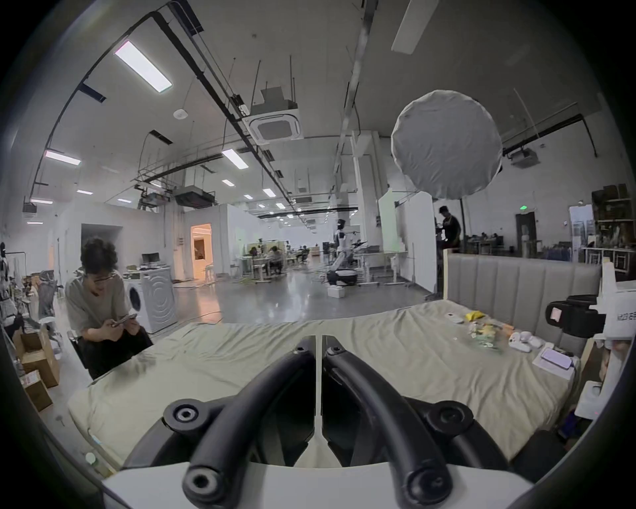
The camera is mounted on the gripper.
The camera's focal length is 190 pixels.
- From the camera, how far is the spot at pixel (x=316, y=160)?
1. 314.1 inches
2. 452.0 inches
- 1.
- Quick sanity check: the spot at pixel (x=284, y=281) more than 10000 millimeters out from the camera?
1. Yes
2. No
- 2.
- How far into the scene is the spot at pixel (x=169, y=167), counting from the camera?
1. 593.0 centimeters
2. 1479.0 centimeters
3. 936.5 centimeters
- 1.
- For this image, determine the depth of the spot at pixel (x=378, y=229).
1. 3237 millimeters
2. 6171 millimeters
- 2.
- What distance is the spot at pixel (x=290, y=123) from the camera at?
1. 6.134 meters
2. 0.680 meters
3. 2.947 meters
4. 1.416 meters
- 3.
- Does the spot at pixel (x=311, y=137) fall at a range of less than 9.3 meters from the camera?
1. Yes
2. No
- 1.
